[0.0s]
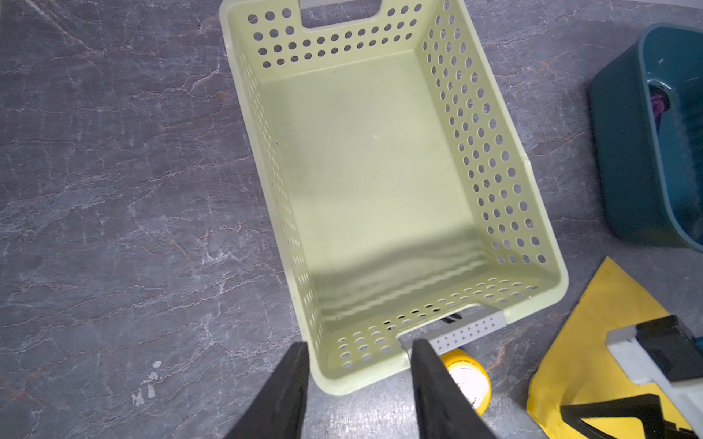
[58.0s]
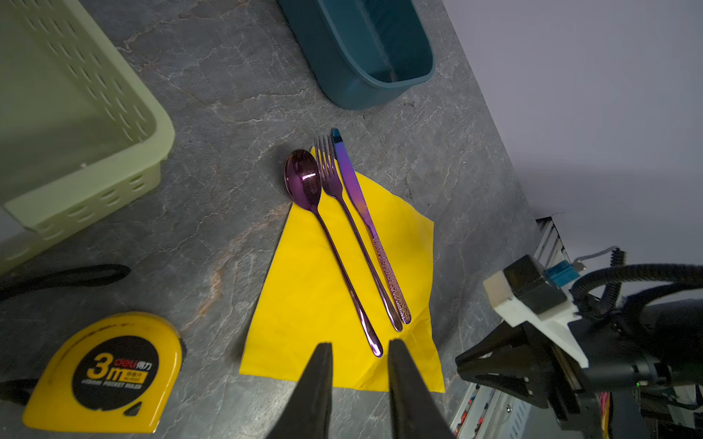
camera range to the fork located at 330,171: 26.7 cm
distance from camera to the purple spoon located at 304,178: 23.0 cm
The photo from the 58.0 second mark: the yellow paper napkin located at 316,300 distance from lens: 23.1 cm
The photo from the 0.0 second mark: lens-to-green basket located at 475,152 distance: 25.7 cm
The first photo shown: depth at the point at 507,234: 24.2 cm
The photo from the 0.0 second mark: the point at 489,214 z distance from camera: 25.7 cm
